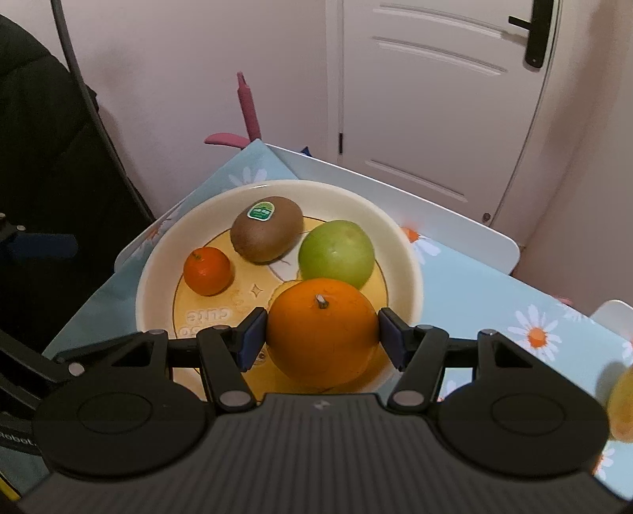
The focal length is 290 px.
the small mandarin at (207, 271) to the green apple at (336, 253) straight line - 9 centimetres
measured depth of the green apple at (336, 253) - 19 centimetres
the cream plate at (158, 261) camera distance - 21 centimetres
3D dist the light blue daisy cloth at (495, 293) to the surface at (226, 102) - 83 centimetres
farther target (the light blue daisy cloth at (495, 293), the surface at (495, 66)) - the surface at (495, 66)
